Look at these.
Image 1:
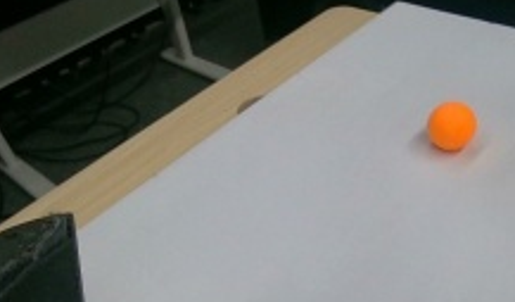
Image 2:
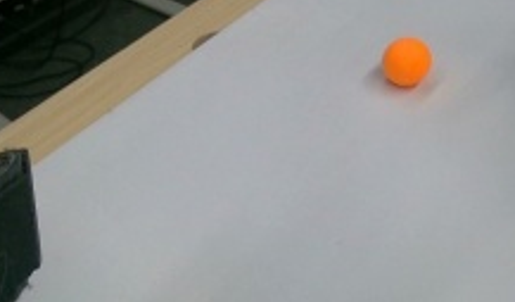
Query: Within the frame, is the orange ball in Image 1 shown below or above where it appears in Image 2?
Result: Below
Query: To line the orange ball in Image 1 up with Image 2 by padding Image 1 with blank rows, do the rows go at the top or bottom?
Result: Bottom
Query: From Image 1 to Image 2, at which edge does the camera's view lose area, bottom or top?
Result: Top
